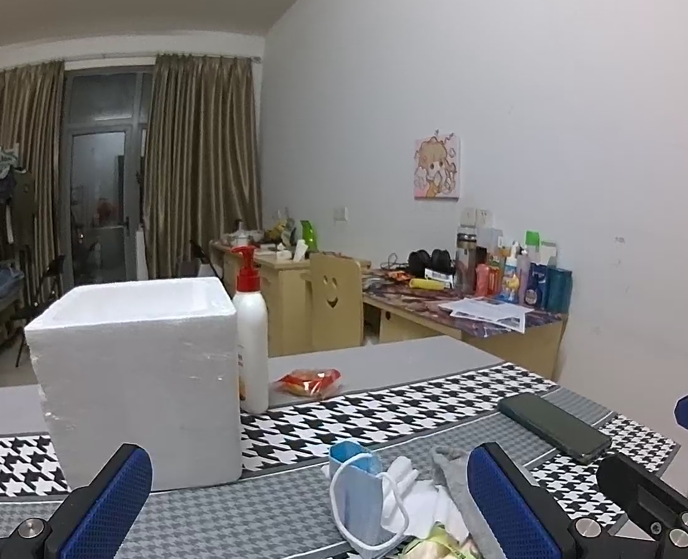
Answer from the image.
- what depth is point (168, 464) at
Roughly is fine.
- 0.3 m.
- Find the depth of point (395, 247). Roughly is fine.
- 2.0 m, roughly.
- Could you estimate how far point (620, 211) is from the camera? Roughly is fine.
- Roughly 1.0 m.
